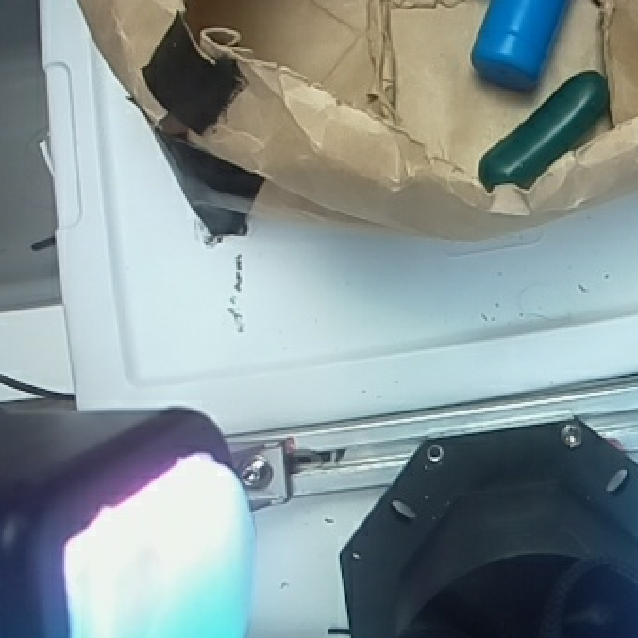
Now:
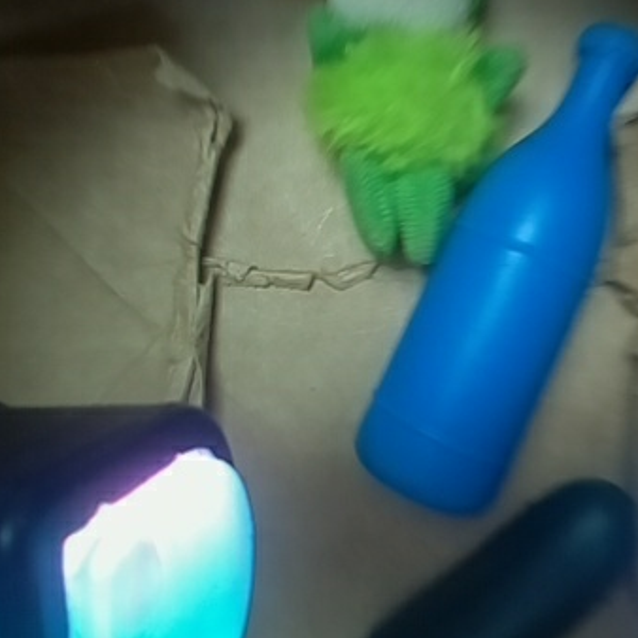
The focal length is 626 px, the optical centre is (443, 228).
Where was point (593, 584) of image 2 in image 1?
[590, 113]
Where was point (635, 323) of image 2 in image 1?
[600, 9]
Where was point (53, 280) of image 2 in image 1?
[300, 13]
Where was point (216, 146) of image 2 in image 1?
out of view
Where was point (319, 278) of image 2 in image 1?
[439, 2]
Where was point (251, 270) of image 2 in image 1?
[404, 0]
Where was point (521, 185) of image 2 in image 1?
out of view
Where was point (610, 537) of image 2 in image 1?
[596, 92]
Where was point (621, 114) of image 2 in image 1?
out of view
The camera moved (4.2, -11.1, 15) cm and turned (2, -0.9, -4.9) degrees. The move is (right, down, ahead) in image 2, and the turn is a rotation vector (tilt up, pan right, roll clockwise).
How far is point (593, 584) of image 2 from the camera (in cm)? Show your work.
Same point in image 1: (590, 113)
Lens distortion: too large to triangulate
Depth by eye ≈ 12.8 cm
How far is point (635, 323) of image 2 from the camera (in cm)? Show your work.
Same point in image 1: (600, 9)
Lens distortion: small
Without the rotation = (600, 9) rotated by (-2, 0.9, 4.9) degrees = (626, 47)
Disparity in y = 47 − 323 = -276 px
Pixels from centre = 47 − 228 = -181 px
Depth = (focal length × move down − pixels from centre × move ahead) / disparity = (626 × (-11.1) − (-181) × 15) / (-276) = (-6948.6 − (-2715)) / (-276) = -4233.6 / (-276) = 15.3 cm
